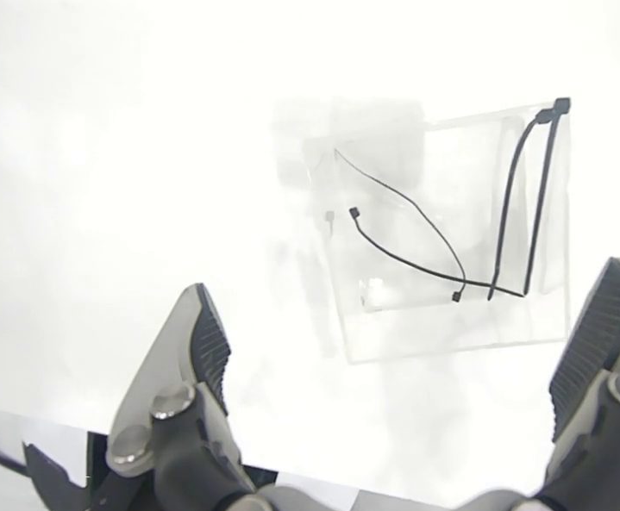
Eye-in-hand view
Tell which is farther away: the spot at (438, 440) or the spot at (92, 370).

the spot at (92, 370)

What's the distance to the spot at (57, 42) from the camera position?

19.6 cm

Distance from camera to the spot at (454, 345) minus distance to the spot at (564, 171): what is it?

3.9 cm

Tell me the distance from the viewpoint to the spot at (36, 142).

21.3 cm

Please compute the straight-line distance between the spot at (454, 345) and the spot at (57, 42).

23.0 cm

How far from the camera would you say the spot at (385, 241) is?

18.7 cm

